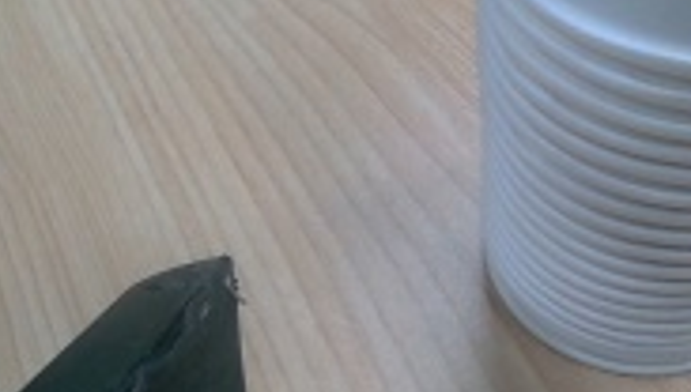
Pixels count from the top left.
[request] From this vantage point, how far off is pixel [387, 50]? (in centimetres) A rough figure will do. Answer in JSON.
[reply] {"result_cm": 24}
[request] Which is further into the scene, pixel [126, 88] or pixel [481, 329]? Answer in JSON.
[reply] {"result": "pixel [126, 88]"}
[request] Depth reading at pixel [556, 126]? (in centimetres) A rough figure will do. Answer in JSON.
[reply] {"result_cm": 12}
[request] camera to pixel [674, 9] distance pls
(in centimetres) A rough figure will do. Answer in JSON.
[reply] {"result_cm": 10}
